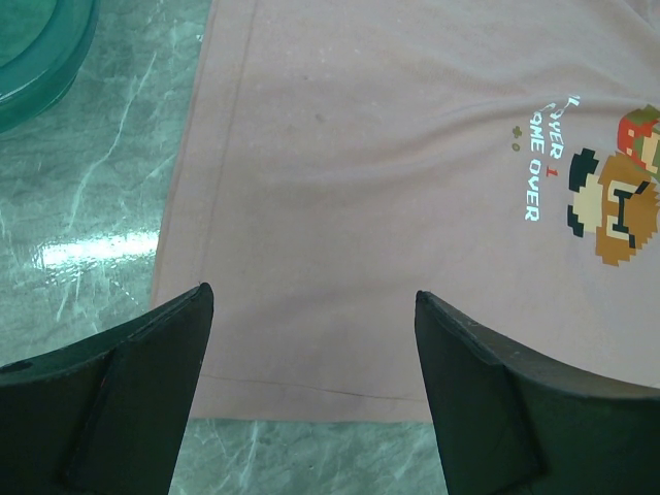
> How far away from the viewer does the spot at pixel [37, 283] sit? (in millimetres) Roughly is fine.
about 243 mm
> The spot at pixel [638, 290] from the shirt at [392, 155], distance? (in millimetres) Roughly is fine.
about 278 mm
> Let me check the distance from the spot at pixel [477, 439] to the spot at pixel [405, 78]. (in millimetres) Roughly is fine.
about 301 mm
